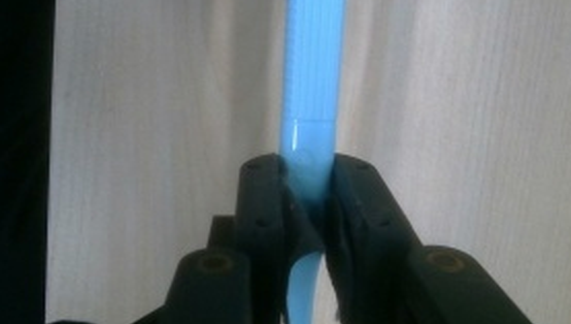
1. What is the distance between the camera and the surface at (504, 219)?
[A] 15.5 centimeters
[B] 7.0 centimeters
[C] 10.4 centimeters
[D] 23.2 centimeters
A
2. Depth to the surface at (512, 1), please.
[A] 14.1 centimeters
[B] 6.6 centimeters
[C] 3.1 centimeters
A
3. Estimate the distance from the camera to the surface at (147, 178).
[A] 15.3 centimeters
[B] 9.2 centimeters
A
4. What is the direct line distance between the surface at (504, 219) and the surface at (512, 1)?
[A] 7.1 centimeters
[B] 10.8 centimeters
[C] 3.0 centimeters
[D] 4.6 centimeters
A
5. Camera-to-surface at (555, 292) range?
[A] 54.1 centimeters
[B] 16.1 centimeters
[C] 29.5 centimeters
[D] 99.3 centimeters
B
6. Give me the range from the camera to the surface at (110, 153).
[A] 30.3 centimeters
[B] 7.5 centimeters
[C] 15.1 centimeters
C
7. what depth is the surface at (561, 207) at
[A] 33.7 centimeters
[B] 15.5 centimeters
B
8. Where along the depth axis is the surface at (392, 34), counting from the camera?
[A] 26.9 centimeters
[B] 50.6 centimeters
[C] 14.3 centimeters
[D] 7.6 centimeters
C
